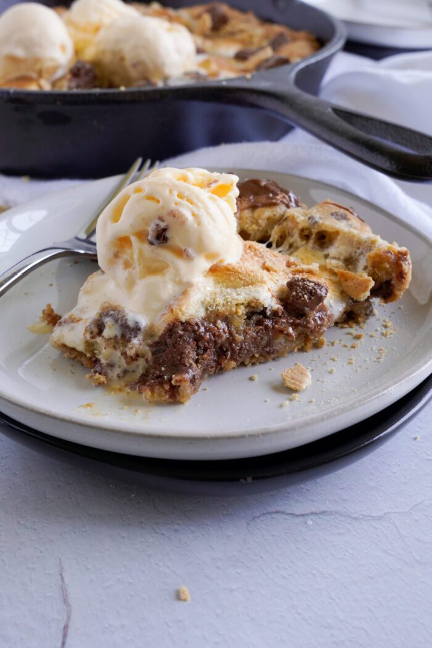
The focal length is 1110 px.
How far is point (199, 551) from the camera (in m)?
0.360
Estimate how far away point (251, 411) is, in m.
0.384
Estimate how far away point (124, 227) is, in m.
0.402
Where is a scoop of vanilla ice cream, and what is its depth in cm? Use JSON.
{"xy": [168, 236], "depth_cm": 40.0}
